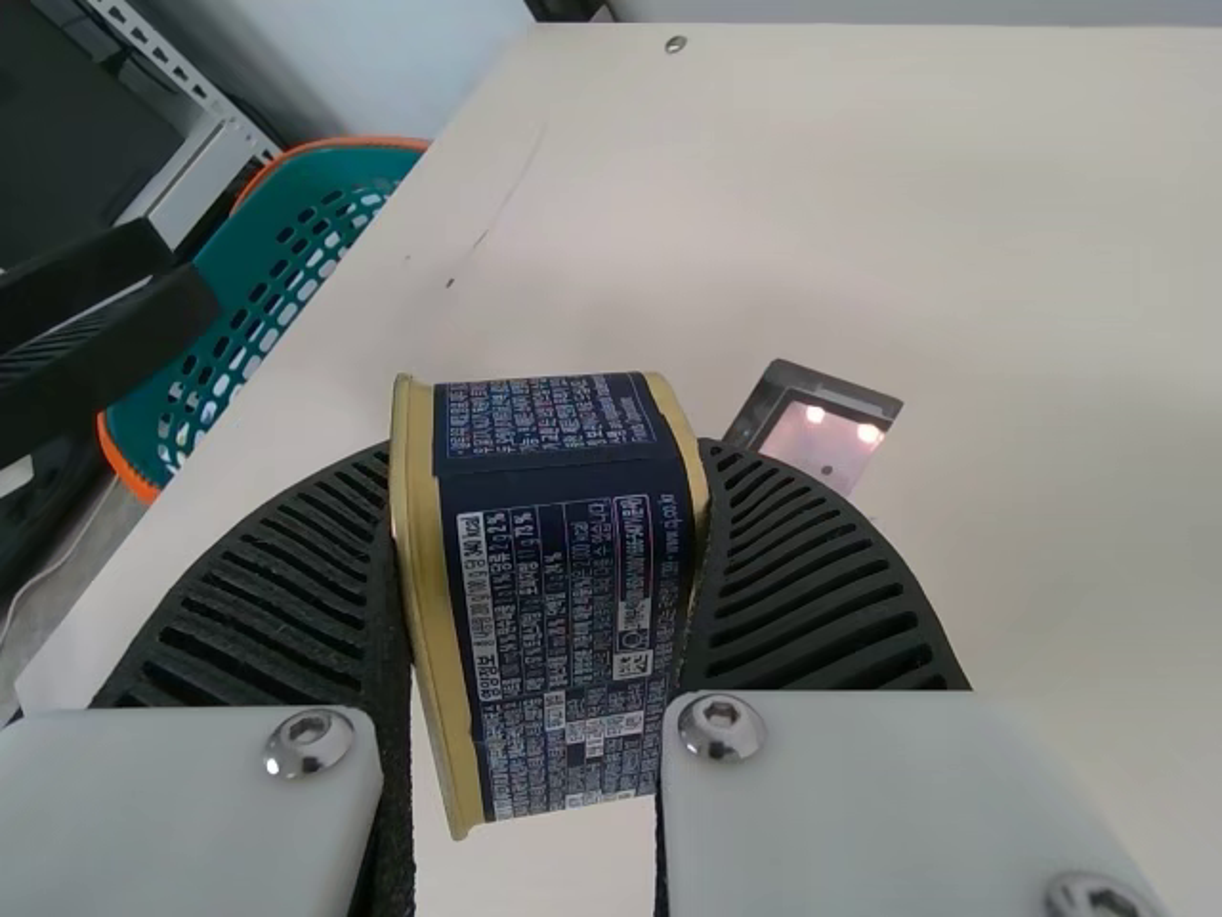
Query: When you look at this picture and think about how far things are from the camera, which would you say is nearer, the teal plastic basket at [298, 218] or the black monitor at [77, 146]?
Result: The teal plastic basket
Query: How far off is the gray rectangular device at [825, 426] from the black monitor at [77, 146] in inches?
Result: 48.7 inches
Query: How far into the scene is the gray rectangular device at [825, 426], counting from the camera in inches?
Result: 12.1 inches
